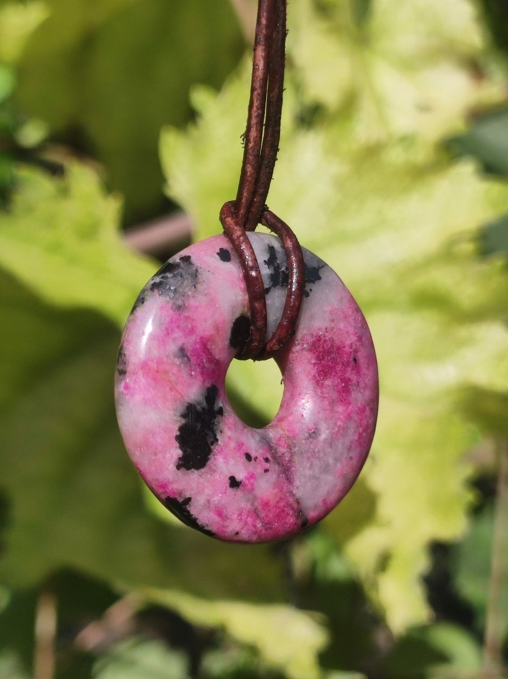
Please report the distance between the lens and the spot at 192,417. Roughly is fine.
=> Roughly 4 inches.
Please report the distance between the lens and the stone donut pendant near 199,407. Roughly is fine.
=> Roughly 4 inches.
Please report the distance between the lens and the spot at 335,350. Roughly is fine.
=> Roughly 5 inches.
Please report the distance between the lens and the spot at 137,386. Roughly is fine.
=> Roughly 4 inches.
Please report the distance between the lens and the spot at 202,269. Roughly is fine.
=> Roughly 5 inches.
